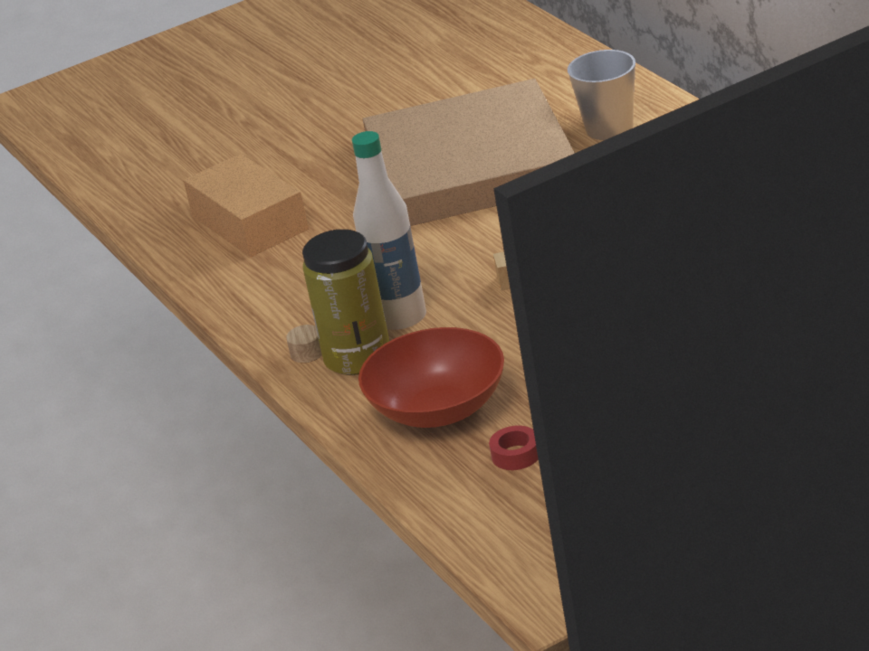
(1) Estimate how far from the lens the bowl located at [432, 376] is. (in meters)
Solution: about 2.50 m
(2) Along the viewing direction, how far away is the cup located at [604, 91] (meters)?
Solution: about 2.84 m
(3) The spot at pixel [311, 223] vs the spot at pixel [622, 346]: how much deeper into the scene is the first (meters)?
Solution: about 0.97 m
